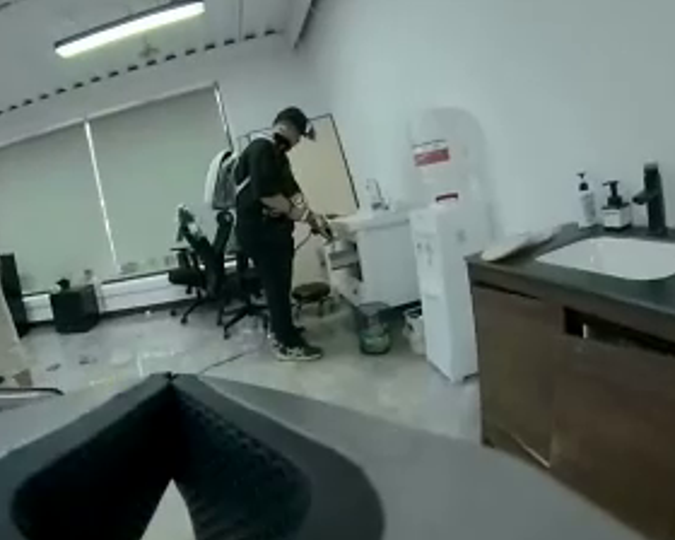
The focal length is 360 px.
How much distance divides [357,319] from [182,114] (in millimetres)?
2698

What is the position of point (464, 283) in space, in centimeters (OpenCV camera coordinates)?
(58.1, 6.7, 179.3)

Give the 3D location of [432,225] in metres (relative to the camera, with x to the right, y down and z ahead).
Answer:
(0.445, -0.197, 1.789)

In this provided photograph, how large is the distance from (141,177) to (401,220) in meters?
2.66

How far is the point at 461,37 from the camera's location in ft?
4.83

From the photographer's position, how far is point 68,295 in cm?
307.7

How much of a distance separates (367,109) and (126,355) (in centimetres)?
265.3

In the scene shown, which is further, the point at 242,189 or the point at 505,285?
the point at 242,189

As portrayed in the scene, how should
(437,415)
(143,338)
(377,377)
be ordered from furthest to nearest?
1. (143,338)
2. (377,377)
3. (437,415)

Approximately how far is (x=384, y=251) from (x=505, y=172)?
95.5 centimetres

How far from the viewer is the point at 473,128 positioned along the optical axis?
166.3 cm

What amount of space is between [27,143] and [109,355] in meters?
2.66

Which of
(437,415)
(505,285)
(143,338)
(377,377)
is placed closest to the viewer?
(505,285)

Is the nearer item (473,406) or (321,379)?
(473,406)

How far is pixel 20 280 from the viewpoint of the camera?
3.07m

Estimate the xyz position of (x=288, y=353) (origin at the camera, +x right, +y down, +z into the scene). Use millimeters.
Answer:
(-293, 534, 2362)

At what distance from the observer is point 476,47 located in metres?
1.43

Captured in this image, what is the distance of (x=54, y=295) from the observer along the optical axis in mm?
3043

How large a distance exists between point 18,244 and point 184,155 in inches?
89.64

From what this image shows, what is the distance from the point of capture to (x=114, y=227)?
332.5 cm

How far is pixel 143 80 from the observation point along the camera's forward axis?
3.03 metres

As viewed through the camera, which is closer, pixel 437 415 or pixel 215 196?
pixel 437 415

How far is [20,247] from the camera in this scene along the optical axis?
9.849 feet
